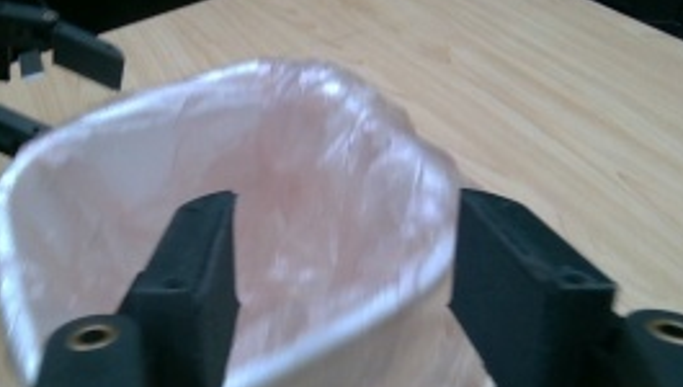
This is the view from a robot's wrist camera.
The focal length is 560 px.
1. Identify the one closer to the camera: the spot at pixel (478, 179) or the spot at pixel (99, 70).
the spot at pixel (99, 70)
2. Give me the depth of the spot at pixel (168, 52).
0.527 meters
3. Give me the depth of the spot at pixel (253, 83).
0.217 meters
